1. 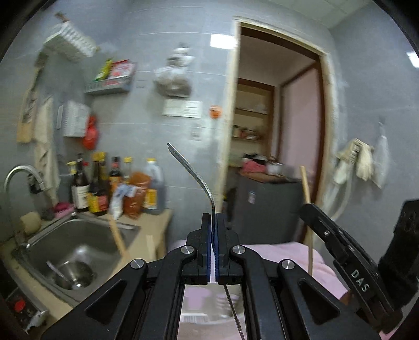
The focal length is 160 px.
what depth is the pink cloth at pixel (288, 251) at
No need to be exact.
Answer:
18 inches
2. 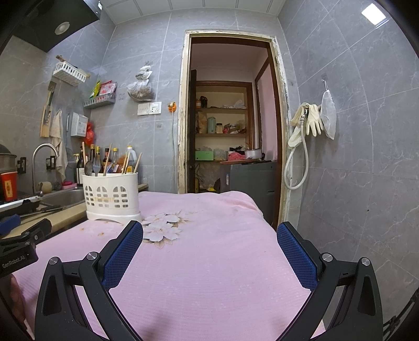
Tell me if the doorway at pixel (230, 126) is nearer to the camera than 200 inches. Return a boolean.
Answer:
true
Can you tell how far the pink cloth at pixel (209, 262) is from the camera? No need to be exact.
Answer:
9 inches
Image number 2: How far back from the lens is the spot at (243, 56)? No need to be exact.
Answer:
67 inches
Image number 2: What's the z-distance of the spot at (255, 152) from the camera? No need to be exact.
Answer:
65 inches
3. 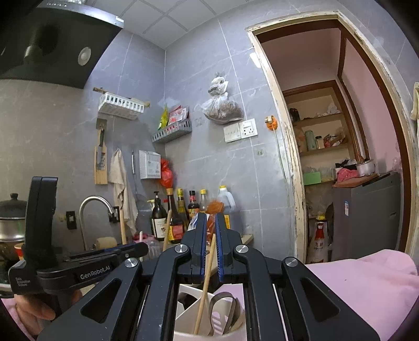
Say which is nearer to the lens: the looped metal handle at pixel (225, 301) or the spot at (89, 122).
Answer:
the looped metal handle at pixel (225, 301)
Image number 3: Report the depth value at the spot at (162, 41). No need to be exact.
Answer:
40 inches
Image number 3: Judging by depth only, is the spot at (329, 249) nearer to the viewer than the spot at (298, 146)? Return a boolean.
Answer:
true
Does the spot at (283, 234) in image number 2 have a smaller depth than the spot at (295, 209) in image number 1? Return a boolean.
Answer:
true
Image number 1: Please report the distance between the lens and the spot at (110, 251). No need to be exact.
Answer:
20 inches
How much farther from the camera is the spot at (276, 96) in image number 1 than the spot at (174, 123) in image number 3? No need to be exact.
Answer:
39 inches
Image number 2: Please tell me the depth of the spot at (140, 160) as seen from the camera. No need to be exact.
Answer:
39 inches
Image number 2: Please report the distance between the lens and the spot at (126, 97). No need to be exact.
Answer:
37 inches
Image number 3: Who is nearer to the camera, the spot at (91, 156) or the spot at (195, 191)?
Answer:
the spot at (91, 156)
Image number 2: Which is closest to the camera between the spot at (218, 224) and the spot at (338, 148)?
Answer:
the spot at (218, 224)
